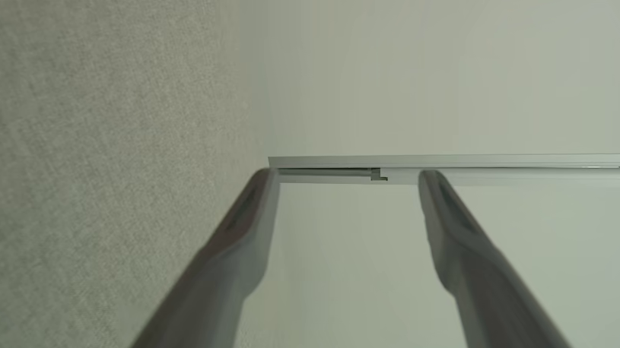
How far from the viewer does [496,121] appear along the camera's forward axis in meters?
0.669

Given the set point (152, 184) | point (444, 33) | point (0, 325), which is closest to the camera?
point (0, 325)

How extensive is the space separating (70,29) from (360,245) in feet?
2.516

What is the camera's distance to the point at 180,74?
9.85 inches

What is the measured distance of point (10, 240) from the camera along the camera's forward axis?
147mm

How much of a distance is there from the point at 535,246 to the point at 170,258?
822 mm

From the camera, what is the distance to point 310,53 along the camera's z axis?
66.8 cm

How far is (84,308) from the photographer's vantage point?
0.179 metres

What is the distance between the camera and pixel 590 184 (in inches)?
27.54

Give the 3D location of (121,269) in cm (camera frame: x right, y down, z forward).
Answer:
(-9.3, 4.7, 19.9)

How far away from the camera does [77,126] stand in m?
0.172

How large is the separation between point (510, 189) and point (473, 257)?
0.766m

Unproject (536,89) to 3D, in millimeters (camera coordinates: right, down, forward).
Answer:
(416, -156, 627)

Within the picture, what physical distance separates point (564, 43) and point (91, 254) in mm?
721

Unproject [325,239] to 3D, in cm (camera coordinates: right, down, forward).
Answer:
(3.9, 15.2, 87.2)

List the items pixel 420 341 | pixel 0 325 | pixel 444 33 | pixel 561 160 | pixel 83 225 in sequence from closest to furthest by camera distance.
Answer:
pixel 0 325 < pixel 83 225 < pixel 444 33 < pixel 561 160 < pixel 420 341

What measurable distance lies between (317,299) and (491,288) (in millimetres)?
951

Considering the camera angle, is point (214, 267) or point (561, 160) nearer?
point (214, 267)

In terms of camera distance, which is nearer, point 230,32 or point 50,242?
point 50,242

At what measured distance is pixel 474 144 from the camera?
0.698 meters

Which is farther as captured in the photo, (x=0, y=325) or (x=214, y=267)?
(x=0, y=325)

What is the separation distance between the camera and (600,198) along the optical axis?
711 mm

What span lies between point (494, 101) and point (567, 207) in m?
0.308
